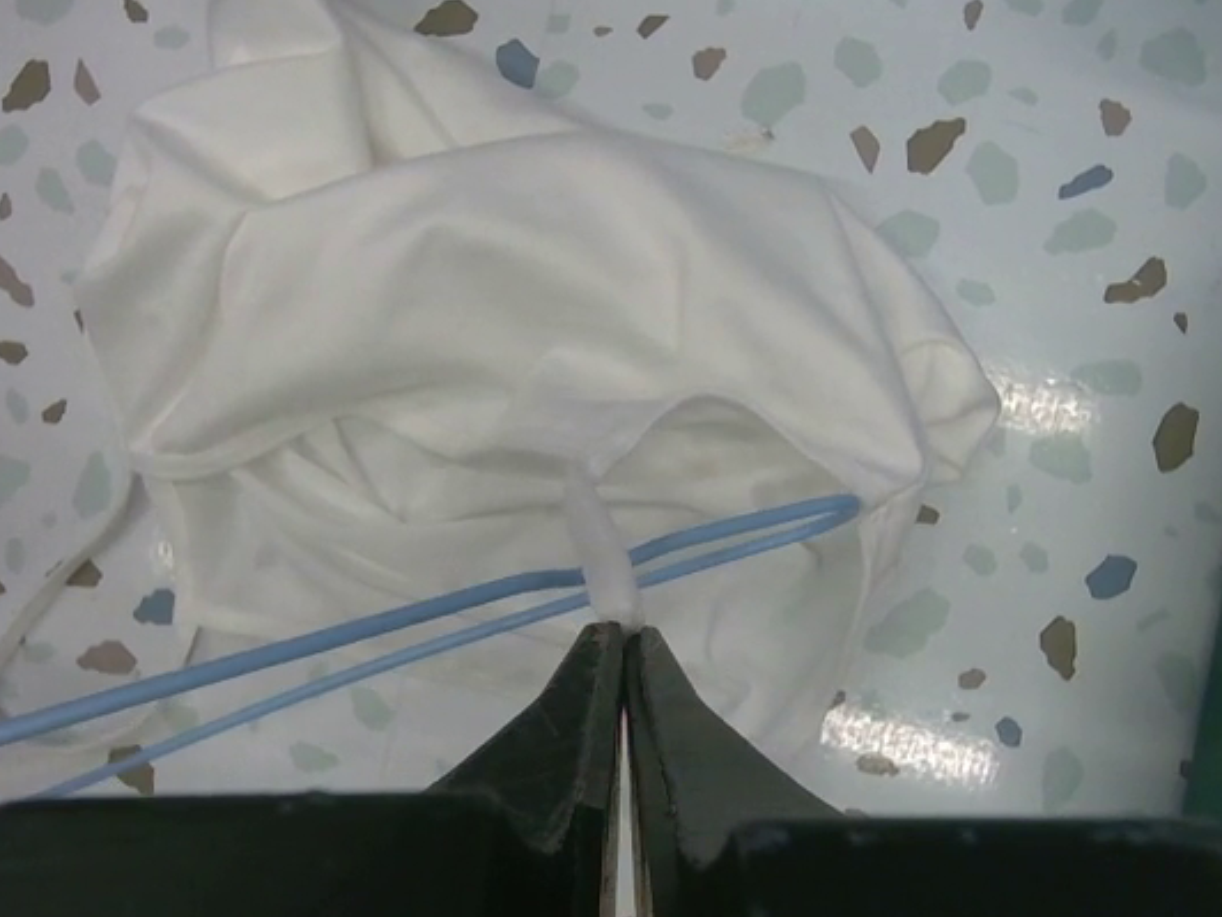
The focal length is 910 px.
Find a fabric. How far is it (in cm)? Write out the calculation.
Pixel: (391, 295)
Opposite edges: (102, 237), (894, 560)
Apparent span = √((894 - 102)² + (560 - 237)²) = 855 px
True span ≈ 24.5 cm
Distance from the camera = focal length × true span / apparent span = 910 × 24.5 / 855 = 26.1 cm
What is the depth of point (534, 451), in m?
0.268
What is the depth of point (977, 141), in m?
0.267
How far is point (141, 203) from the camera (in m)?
0.245
